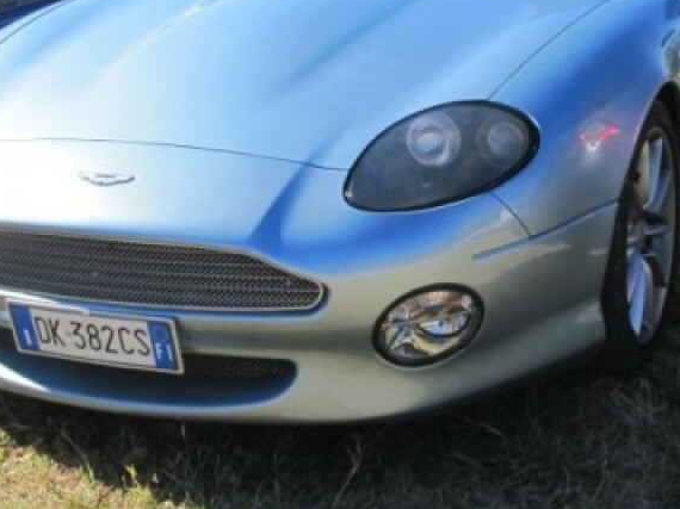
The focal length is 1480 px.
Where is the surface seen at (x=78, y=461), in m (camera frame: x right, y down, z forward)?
(-0.59, 0.46, 3.37)

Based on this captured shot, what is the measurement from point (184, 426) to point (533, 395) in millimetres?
821

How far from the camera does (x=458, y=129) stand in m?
3.08

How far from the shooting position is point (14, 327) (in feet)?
10.4

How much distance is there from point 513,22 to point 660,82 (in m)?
0.39

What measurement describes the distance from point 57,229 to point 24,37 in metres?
0.98

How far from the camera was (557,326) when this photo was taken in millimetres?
3152

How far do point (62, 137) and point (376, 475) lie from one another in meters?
1.00

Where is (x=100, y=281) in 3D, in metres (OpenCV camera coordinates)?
(-0.49, 0.05, 3.05)

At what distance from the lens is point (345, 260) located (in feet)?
9.46

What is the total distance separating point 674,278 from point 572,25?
0.74m

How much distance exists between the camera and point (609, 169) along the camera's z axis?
3.20 metres

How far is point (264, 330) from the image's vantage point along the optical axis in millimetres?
2943

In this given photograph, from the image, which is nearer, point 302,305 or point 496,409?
point 302,305

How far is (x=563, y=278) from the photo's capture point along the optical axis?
311 centimetres

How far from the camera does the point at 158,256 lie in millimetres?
2976

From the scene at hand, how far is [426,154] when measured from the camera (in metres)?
3.04

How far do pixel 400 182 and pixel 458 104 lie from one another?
0.86ft

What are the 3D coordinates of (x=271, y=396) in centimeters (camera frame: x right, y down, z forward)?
(-14, 29, 303)

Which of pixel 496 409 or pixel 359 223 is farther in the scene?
pixel 496 409

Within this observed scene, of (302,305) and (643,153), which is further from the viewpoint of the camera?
(643,153)
